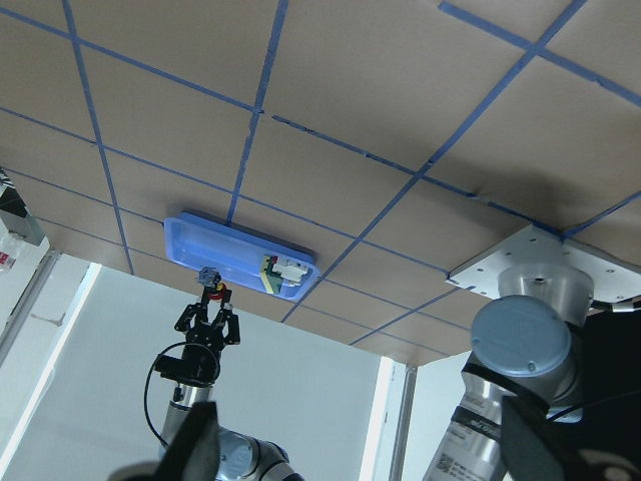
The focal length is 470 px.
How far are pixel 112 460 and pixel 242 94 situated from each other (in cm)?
224.8

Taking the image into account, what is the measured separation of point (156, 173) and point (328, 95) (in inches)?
16.16

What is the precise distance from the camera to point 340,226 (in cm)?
84.5

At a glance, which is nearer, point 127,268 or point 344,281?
point 344,281

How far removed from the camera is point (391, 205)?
0.745m

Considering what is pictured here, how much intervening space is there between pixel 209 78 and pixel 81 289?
7.303ft

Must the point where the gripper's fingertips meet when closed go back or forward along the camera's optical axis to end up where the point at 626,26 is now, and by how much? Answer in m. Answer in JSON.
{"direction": "forward", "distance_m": 0.242}

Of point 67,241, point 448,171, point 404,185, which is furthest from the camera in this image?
point 67,241

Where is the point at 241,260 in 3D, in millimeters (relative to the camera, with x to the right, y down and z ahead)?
(-189, 46, 1089)

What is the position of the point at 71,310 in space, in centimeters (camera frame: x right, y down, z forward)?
(-129.7, 36.0, 240.5)

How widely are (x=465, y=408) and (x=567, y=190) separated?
316 millimetres

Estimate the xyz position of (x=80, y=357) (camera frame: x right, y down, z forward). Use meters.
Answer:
(-1.222, 0.589, 2.348)

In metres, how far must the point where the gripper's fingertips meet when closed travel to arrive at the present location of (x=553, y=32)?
0.413

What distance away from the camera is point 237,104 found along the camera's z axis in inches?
24.26

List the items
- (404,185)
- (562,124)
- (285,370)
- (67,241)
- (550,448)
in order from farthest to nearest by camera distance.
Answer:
1. (285,370)
2. (67,241)
3. (404,185)
4. (562,124)
5. (550,448)

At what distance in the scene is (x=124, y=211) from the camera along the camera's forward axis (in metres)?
1.017

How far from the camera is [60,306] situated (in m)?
2.394

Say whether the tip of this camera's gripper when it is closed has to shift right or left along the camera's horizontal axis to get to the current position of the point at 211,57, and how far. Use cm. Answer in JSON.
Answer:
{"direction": "left", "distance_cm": 14.3}

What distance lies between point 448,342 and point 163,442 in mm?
758

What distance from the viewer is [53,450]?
218.5 cm

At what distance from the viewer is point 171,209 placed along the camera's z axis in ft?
3.116

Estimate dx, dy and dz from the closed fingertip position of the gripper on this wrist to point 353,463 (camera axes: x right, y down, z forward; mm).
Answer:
(151, 1136, 2334)

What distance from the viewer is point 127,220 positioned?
1.059 m

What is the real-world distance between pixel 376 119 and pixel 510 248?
1.083ft

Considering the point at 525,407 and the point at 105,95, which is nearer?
the point at 525,407

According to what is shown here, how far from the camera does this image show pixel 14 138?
2.762ft

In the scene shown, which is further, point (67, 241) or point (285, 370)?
point (285, 370)
